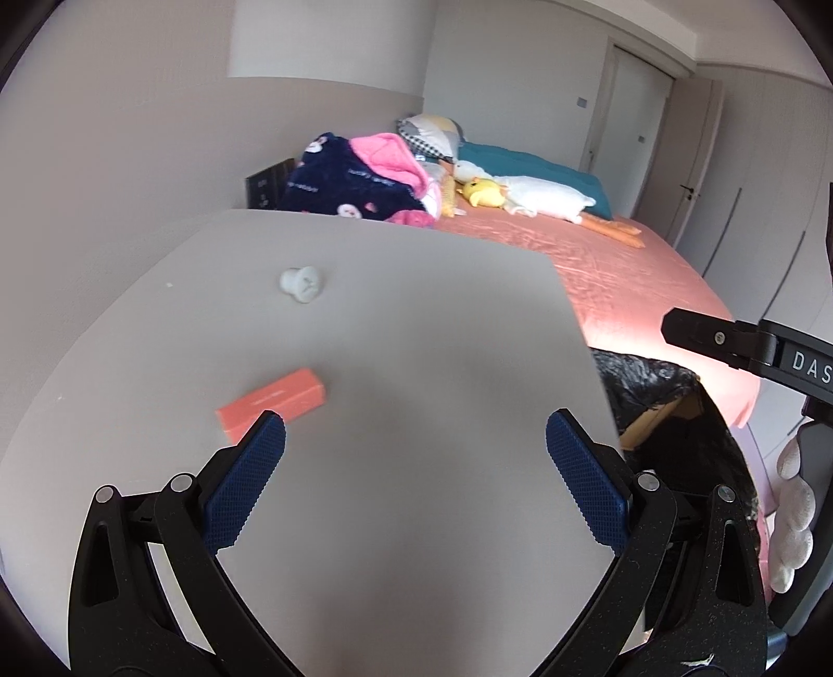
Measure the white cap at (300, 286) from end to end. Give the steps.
Real size ~ 3.0 cm
Edges: (300, 267), (300, 303)
Apparent size = 303 - 267 = 36 px
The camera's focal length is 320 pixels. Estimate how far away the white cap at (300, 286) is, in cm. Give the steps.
Distance from the camera = focal length * real size / apparent size = 320 * 3.0 / 36 = 26.7 cm
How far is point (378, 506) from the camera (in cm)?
15.2
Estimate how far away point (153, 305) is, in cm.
23.7
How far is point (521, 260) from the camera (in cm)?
39.3
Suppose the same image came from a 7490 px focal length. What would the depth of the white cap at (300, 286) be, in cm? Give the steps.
Distance from the camera = focal length * real size / apparent size = 7490 * 3.0 / 36 = 624.2 cm
